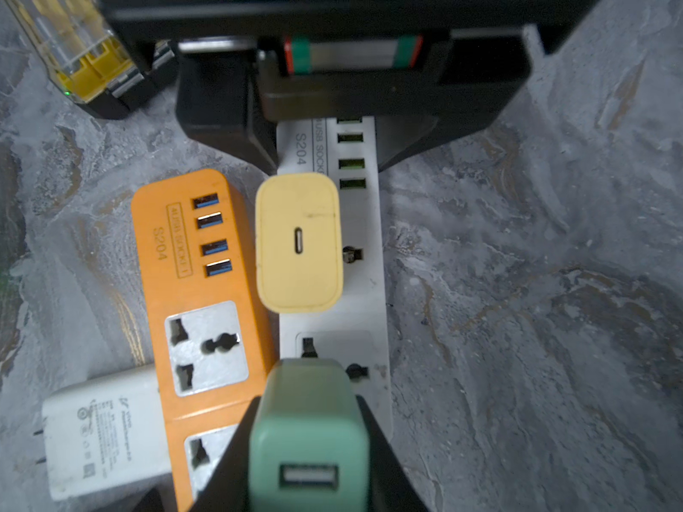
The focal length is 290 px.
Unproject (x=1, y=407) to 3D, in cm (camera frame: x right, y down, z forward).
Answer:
(-18.3, 7.6, 13.6)

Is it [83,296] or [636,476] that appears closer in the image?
[83,296]

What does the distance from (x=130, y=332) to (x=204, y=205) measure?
80 mm

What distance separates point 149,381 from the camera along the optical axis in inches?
4.90

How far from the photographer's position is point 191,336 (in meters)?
0.12

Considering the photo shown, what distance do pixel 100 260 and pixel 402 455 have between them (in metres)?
0.19

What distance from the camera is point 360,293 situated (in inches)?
5.06

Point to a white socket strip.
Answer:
[356,302]

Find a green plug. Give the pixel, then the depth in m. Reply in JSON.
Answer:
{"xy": [307, 439], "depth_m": 0.061}

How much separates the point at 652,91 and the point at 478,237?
0.454 feet

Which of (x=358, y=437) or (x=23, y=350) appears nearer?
(x=358, y=437)

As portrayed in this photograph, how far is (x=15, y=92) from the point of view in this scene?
0.507 feet

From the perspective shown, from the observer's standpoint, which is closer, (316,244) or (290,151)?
(316,244)

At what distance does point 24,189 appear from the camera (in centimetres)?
15.0

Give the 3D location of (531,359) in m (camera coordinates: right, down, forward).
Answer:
(0.102, 0.053, 0.169)

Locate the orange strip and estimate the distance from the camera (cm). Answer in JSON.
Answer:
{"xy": [196, 275], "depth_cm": 12.6}

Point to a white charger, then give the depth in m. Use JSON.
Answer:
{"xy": [104, 433], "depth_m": 0.120}

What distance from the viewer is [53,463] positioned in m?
0.12

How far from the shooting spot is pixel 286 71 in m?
0.07

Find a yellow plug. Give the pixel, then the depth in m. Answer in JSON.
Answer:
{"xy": [298, 243], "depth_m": 0.092}

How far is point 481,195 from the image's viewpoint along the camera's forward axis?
6.88 inches
